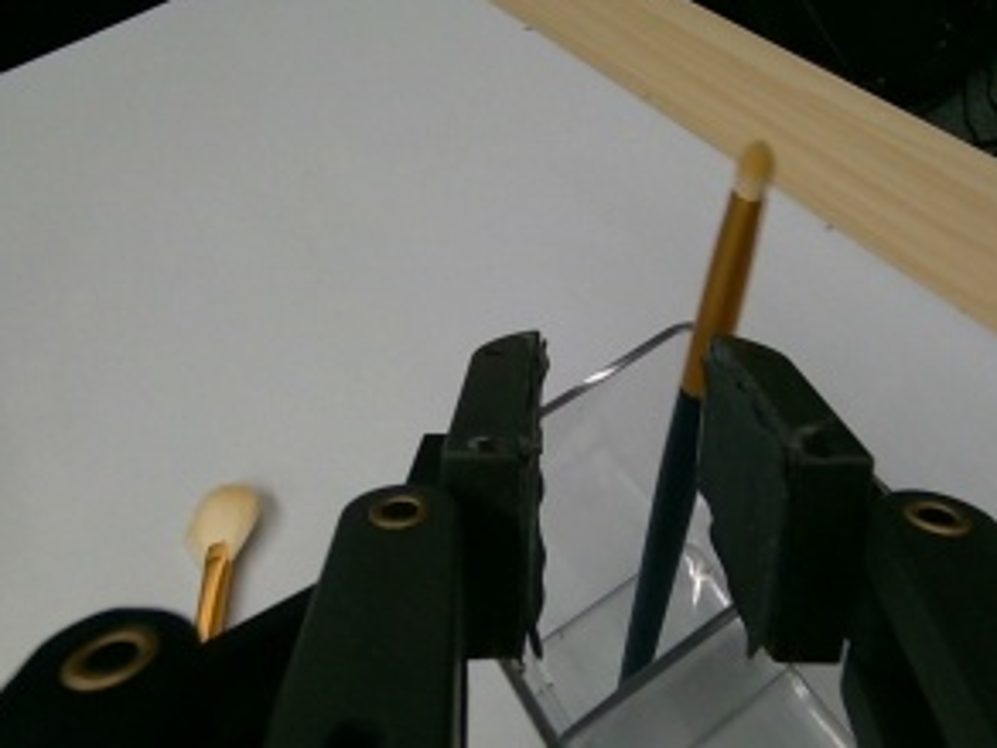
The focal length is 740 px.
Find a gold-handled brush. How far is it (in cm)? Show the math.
Location: (227, 517)
Edges: (198, 606), (235, 485)
Apparent size = sqrt((235 - 198)^2 + (606 - 485)^2) = 127 px
Real size: about 3.6 cm
Depth = focal length * real size / apparent size = 740 * 3.6 / 127 = 21.0 cm
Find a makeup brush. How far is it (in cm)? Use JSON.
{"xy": [674, 503], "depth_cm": 13.8}
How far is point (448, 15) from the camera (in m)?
0.405
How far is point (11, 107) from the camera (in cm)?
41.1
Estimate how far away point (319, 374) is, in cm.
26.7
